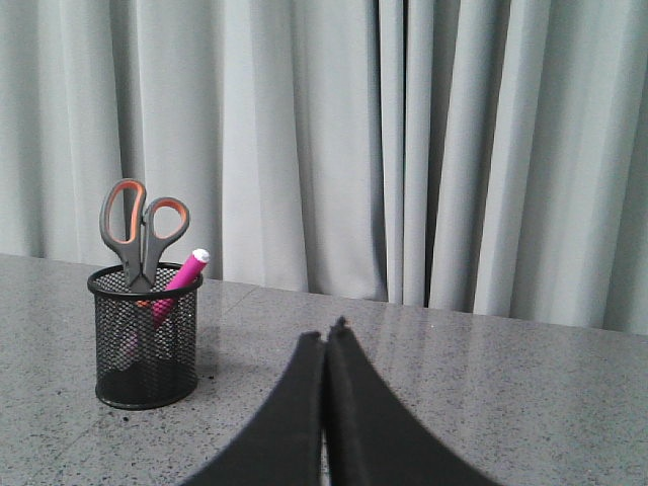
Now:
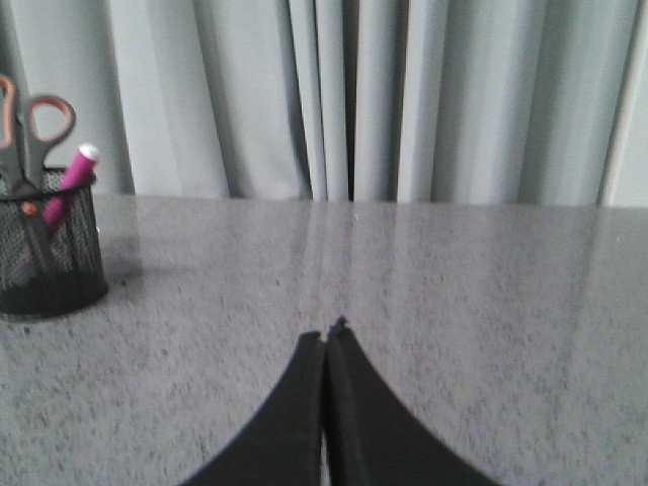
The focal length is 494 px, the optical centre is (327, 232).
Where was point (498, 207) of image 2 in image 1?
[581, 329]
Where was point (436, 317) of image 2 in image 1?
[519, 455]
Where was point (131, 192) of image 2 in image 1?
[219, 278]
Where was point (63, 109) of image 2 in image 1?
[180, 211]
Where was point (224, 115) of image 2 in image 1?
[311, 214]
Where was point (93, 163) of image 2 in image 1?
[203, 265]
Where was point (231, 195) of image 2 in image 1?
[310, 290]
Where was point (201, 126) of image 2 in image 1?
[290, 223]
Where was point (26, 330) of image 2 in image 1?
[125, 419]
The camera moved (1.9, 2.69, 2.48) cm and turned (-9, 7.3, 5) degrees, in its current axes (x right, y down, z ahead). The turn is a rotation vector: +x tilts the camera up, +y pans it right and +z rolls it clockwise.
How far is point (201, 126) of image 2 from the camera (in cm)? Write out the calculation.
Same point in image 1: (290, 223)
Lens distortion: small
With the camera's turn undone = (290, 223) rotated by (9, -7.3, -5) degrees = (221, 150)
Shift in y = 150 - 126 = 24 px
Pixels from centre = 150 - 232 = -82 px
Depth = (focal length * move down - pixels from centre * move ahead) / shift = (494 * 2.69 - (-82) * 2.48) / 24 = (1328.86 - (-203.36)) / 24 = 1532.22 / 24 = 63.8 cm
